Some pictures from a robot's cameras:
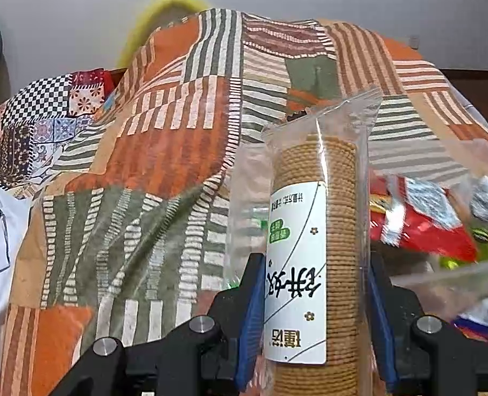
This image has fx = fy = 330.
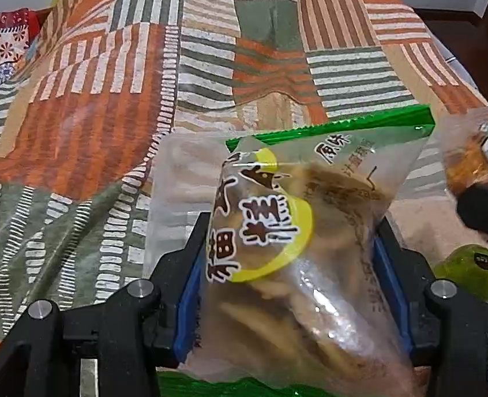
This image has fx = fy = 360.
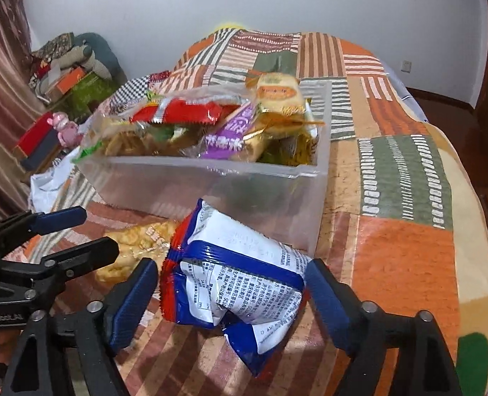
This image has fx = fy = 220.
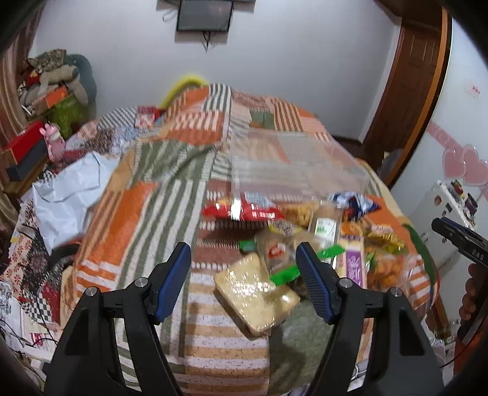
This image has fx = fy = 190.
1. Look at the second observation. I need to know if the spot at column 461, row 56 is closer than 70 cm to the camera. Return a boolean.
false
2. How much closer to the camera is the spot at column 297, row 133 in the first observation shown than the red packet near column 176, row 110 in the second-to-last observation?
3.9 cm
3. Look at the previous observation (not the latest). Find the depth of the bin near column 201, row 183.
about 13.5 cm
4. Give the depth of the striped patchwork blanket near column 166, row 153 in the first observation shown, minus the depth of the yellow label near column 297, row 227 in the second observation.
34.9 cm
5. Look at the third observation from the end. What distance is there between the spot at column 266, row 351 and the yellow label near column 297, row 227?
about 2.9 cm
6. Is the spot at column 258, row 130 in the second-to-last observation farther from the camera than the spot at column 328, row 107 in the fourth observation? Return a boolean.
false
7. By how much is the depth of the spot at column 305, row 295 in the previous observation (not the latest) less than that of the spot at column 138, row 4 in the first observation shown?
108.4 cm
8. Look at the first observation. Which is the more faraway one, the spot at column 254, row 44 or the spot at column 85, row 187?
the spot at column 254, row 44
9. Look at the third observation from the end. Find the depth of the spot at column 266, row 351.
about 7.4 cm
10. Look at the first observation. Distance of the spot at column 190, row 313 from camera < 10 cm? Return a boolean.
false
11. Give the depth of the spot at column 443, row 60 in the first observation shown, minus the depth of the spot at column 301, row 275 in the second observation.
158.1 cm
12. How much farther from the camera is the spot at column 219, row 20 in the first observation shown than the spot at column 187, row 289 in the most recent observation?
44.0 cm
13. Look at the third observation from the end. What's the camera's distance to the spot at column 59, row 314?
about 7.4 cm
